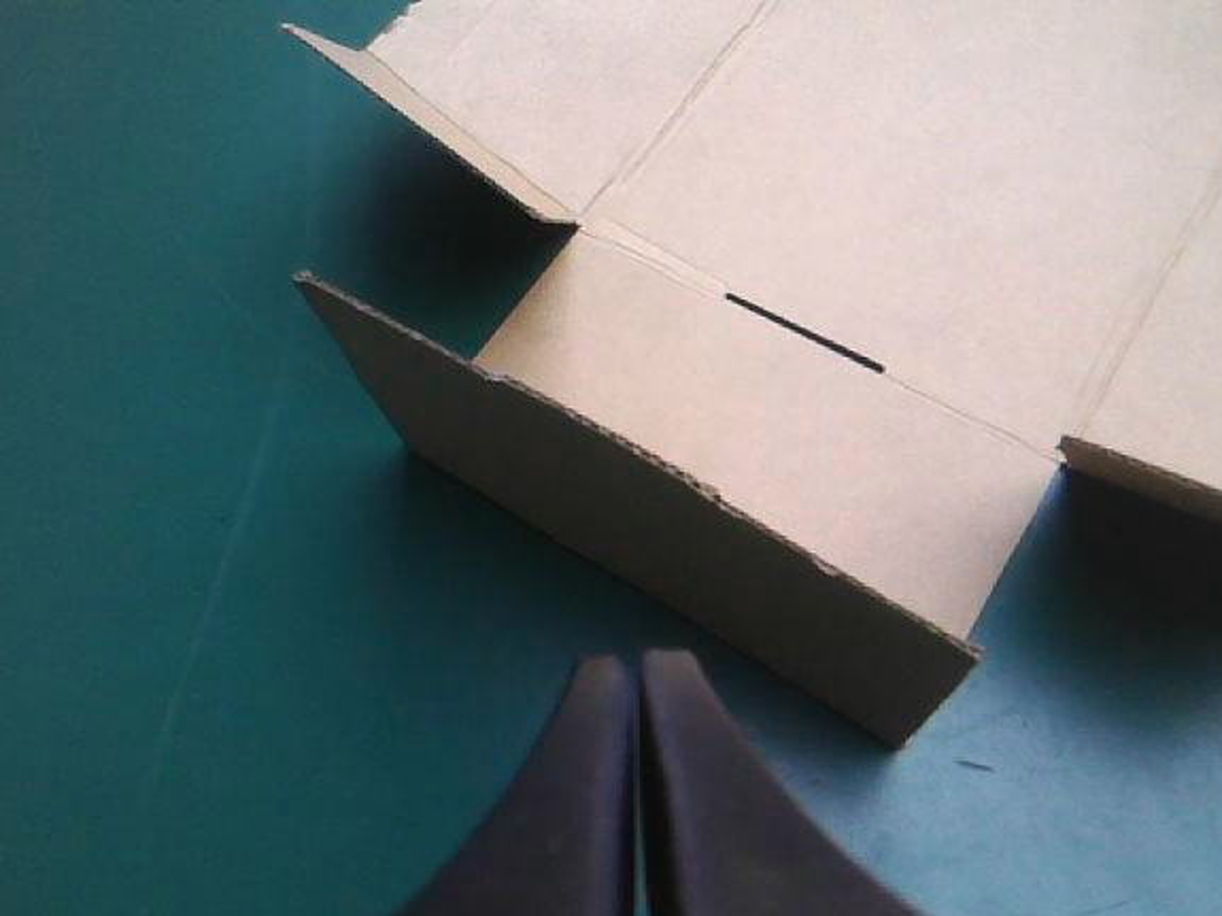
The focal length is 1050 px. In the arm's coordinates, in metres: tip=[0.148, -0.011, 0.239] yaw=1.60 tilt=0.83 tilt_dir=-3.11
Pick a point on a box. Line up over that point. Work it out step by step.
Box: at (900, 253)
Spot straight below the gripper: (636, 880)
Gap right in the image ~ 0.095 m
Gap up in the image ~ 0.194 m
Image right, in the arm's axes = (cos(yaw), sin(yaw)) = (cos(1.60), sin(1.60)) = (-0.029, 1.000)
Image up, in the arm's axes = (-sin(yaw), cos(yaw)) = (-1.000, -0.029)
Move = gap right * image right + gap up * image up = 0.095 * (-0.029, 1.000) + 0.194 * (-1.000, -0.029) = (-0.197, 0.089) m
New position = tip + move = (0.148, -0.011) + (-0.197, 0.089) = (-0.049, 0.078) m
Distance to move = sqrt((-0.197)**2 + 0.089**2) = 0.216 m
Lined up before the move (within 0.02 m)? 0.216 >= 0.02, so no
